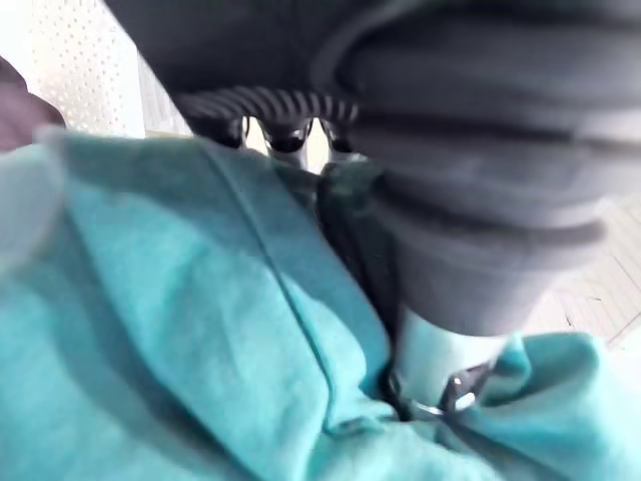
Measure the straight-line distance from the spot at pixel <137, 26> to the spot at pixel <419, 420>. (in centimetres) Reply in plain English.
The Euclidean distance from the spot at pixel <137, 26> to the spot at pixel <419, 420> measures 9.8 centimetres.
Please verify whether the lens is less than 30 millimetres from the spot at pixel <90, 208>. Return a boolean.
false
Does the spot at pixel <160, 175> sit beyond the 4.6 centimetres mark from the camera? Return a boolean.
true
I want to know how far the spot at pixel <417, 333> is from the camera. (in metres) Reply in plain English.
In camera coordinates, the spot at pixel <417, 333> has a depth of 0.069 metres.
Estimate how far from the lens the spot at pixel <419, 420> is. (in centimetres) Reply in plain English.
The camera is separated from the spot at pixel <419, 420> by 7.6 centimetres.
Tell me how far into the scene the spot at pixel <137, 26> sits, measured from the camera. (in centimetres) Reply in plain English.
The spot at pixel <137, 26> lies at roughly 4.9 centimetres from the camera.
